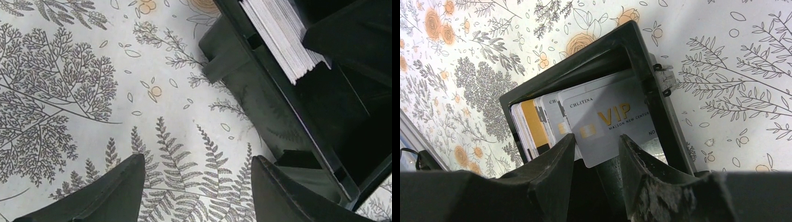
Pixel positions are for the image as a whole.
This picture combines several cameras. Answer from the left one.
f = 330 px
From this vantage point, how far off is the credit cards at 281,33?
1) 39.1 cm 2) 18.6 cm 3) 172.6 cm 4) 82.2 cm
2)
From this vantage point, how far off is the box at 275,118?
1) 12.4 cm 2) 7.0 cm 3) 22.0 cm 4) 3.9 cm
3)
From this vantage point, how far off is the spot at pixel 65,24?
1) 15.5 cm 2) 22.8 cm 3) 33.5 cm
2)
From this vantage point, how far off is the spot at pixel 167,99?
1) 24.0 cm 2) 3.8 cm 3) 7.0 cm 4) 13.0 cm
1)
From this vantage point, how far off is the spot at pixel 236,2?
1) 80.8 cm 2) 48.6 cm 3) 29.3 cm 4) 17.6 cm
4)
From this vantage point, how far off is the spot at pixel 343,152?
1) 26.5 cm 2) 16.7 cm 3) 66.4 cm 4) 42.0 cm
1)
